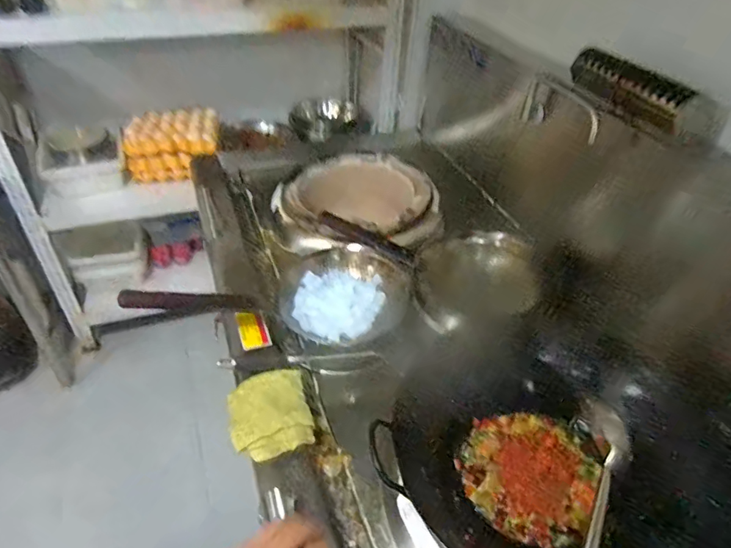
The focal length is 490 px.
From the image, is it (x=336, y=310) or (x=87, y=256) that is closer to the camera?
(x=336, y=310)

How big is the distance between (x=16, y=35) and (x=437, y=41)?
3.559ft

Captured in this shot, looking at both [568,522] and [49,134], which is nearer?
[568,522]

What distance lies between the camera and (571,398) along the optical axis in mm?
808

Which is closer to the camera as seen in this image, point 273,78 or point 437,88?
point 437,88

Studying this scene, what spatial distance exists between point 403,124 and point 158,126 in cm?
76.8

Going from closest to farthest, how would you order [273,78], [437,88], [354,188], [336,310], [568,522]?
[568,522] → [336,310] → [354,188] → [437,88] → [273,78]

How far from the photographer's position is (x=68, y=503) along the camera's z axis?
5.341ft

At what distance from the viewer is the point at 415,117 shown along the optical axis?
1595 mm

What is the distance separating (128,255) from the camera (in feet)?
5.467

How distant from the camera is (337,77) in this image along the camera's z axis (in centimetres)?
172.0

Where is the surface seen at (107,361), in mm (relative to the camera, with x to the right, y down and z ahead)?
(-888, 301, 1673)

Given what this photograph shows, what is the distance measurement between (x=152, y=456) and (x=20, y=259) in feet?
2.542

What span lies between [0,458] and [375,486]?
148.8cm

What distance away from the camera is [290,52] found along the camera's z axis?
1.674 m

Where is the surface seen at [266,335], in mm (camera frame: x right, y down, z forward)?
(-179, 112, 881)

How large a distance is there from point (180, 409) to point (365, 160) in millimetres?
1097

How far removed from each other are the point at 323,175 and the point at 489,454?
836mm

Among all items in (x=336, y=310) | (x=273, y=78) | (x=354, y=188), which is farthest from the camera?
(x=273, y=78)

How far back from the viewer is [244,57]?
164.7 centimetres

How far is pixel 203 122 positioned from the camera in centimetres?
154.4

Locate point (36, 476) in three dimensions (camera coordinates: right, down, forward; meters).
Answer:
(-1.088, 0.671, 1.610)

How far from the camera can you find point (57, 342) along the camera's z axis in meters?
1.628
